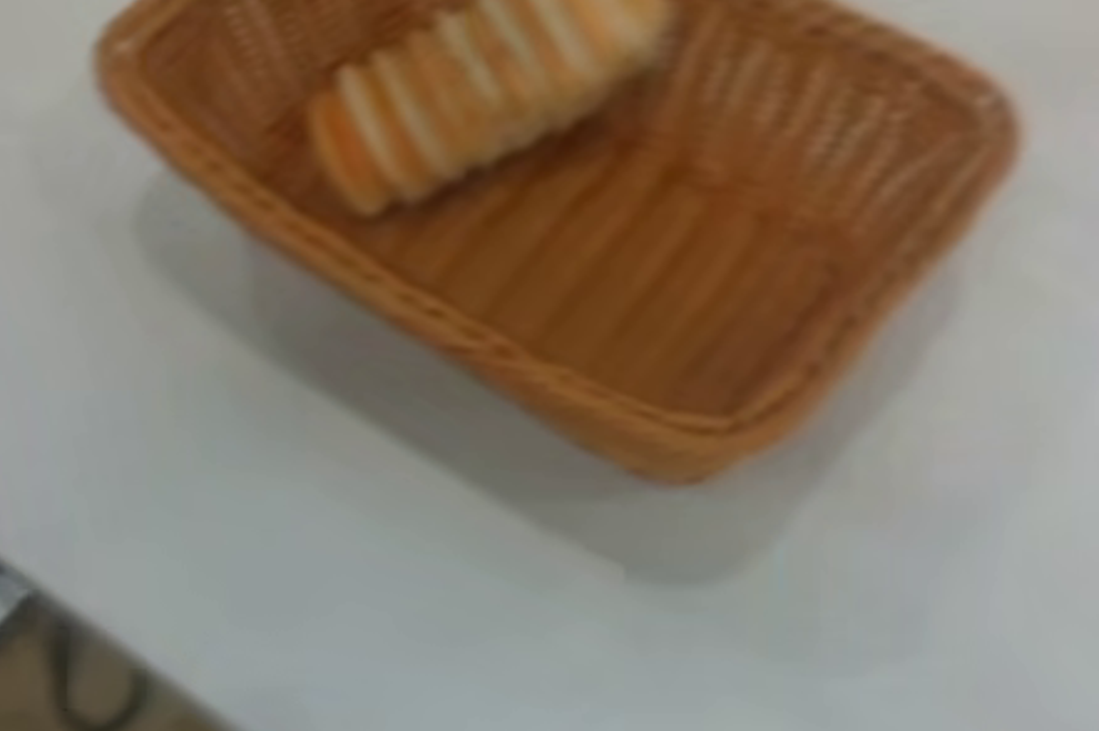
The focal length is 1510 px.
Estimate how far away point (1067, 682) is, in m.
0.524
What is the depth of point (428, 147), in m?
0.579
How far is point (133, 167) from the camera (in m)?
0.636
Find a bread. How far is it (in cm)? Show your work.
Pixel: (510, 68)
Opposite edges: (453, 13), (531, 143)
Size in pixels = √((531 - 453)² + (143 - 13)²) = 152 px
Real size ≈ 5.7 cm
Depth = focal length · real size / size in pixels = 1510 · 5.7 / 152 = 56.6 cm
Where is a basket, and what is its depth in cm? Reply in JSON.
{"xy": [667, 274], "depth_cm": 59.4}
